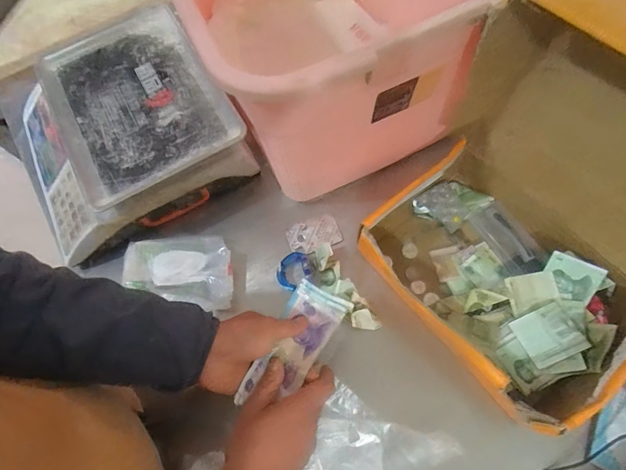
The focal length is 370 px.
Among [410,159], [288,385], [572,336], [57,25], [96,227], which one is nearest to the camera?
[288,385]

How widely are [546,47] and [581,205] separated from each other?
18.2cm

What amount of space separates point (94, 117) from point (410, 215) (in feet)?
1.70

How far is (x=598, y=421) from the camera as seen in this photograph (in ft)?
1.53

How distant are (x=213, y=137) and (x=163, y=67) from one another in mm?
166

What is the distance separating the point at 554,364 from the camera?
459 millimetres

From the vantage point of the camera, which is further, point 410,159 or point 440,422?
point 410,159

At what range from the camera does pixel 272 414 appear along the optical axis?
0.36m

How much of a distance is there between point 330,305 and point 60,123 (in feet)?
1.61

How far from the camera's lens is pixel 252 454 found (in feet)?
1.12

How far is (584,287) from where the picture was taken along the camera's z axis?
0.49m

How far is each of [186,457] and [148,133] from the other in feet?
1.50

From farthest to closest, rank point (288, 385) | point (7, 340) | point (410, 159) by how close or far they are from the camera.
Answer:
point (410, 159) > point (288, 385) > point (7, 340)

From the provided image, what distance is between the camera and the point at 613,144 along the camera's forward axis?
0.39 meters

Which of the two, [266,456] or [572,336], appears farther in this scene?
[572,336]

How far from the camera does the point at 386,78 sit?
414 millimetres

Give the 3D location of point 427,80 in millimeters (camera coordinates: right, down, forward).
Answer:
(142, -192, 465)

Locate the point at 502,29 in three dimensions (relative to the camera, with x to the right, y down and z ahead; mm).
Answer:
(194, -210, 382)

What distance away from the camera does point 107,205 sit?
1.664 ft

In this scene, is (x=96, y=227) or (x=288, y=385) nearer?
(x=288, y=385)

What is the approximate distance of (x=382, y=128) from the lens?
0.52 m

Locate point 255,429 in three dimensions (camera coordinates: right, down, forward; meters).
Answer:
(-0.054, 0.184, 0.352)

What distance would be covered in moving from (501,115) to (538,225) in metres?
0.19
